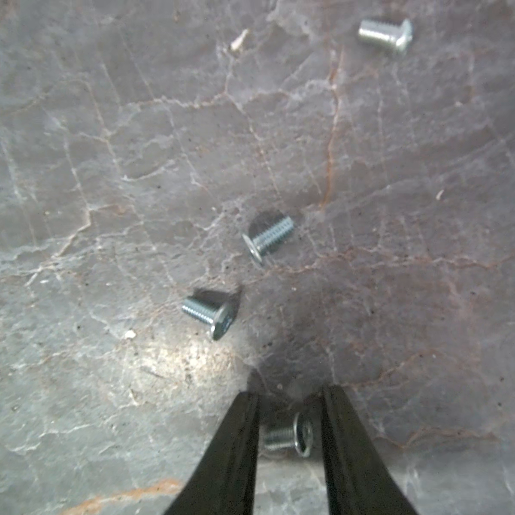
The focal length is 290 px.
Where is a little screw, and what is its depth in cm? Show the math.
Location: (294, 435)
Endpoints: (268, 429), (313, 437)
Apparent size = √((313 − 268)² + (437 − 429)²) = 46 px
Real size ≈ 1.6 cm
Distance from the camera = focal length × real size / apparent size = 290 × 1.6 / 46 = 10.1 cm
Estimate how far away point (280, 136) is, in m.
0.09
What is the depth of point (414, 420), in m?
0.10
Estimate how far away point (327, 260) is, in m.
0.09
